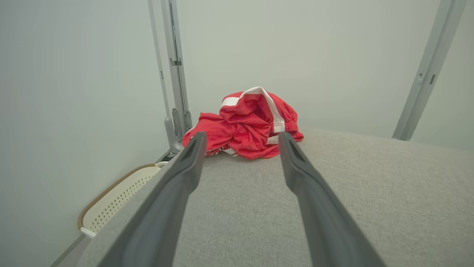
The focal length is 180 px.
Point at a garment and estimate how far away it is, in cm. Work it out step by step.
Location: (256, 115)
Edge pixels: (230, 95), (249, 159)
Size in pixels = sqrt((249 - 230)^2 + (159 - 95)^2) = 67 px
Physical size ≈ 13.3 cm
Distance = focal length * physical size / size in pixels = 180 * 13.3 / 67 = 35.7 cm
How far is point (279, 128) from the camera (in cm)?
35.3
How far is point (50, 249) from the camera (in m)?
0.432
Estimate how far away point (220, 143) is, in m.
0.352
